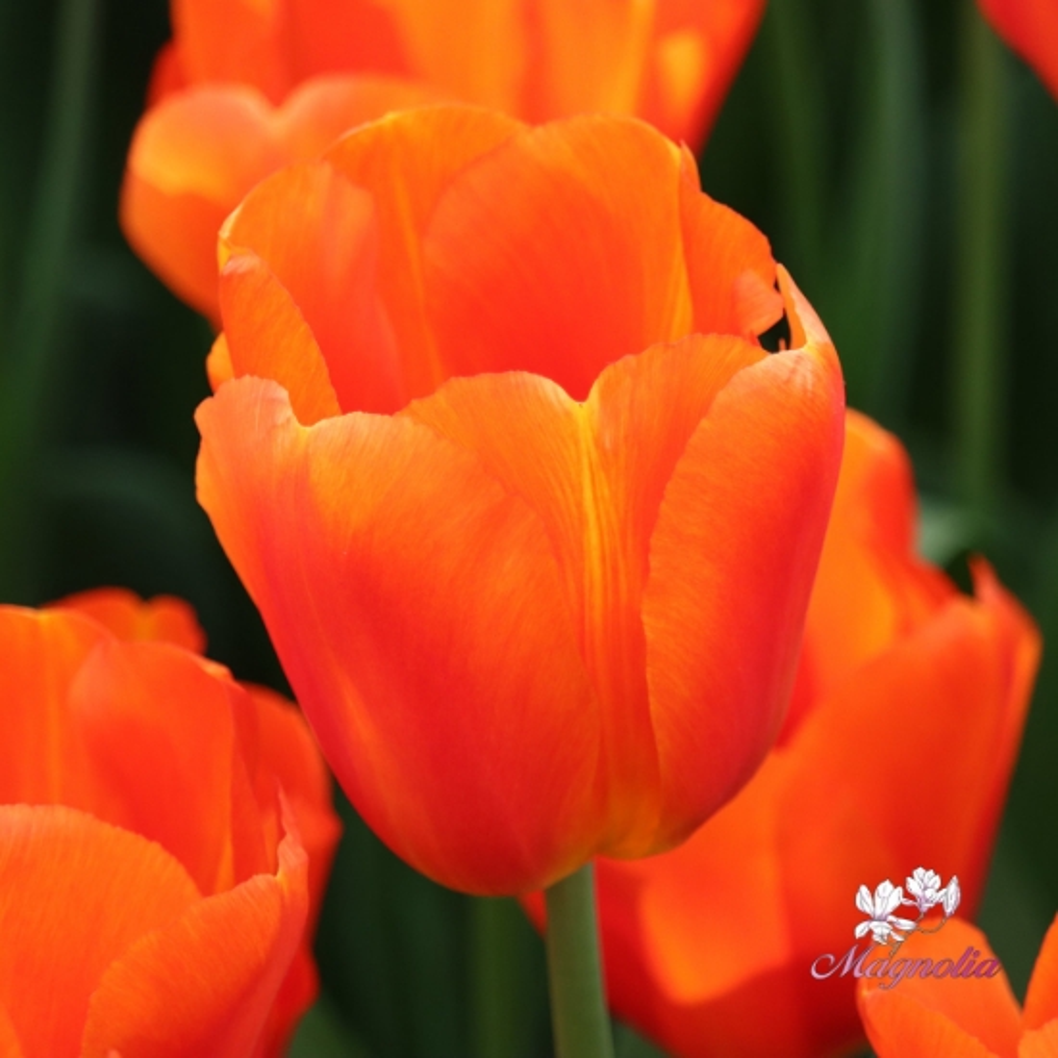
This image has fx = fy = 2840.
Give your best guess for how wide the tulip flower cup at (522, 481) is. 2.2 inches
